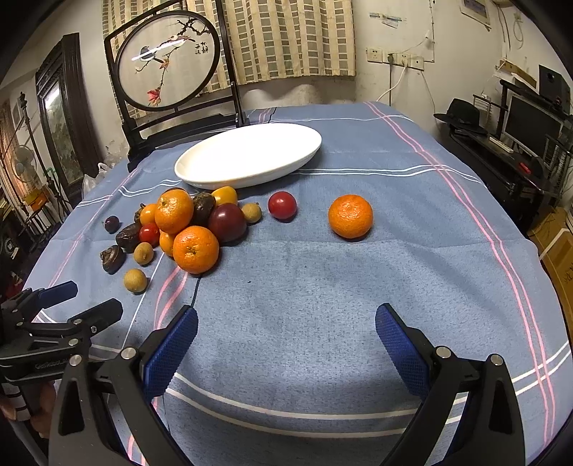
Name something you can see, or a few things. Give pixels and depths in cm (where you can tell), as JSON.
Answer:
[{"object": "monitor", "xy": [530, 125]}, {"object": "lone mandarin", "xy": [350, 216], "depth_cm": 19.6}, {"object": "red tomato", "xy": [282, 205], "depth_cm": 23.1}, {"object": "dark wooden screen stand", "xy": [168, 65]}]

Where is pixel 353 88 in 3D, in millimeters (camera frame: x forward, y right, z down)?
(926, 351, -831)

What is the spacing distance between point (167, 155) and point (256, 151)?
286 mm

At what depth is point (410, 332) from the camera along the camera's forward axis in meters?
0.078

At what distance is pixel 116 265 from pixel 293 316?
0.230 metres

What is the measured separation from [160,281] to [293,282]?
0.137 m

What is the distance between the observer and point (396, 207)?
23.7 cm

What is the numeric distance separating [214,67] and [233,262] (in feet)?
1.686

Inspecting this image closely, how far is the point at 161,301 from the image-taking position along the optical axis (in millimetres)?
180

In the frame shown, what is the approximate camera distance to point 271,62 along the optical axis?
2.610ft

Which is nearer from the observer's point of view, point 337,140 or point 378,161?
point 378,161

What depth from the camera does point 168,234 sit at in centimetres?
20.3

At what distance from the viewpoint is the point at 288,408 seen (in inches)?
4.48

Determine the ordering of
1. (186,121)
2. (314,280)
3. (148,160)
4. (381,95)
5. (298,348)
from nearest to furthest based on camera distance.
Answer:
(298,348), (314,280), (148,160), (381,95), (186,121)

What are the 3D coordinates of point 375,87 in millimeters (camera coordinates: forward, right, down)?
(898, 474, -841)

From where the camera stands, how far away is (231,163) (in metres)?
0.363

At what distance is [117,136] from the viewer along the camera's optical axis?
1090mm

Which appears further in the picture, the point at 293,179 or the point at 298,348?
the point at 293,179
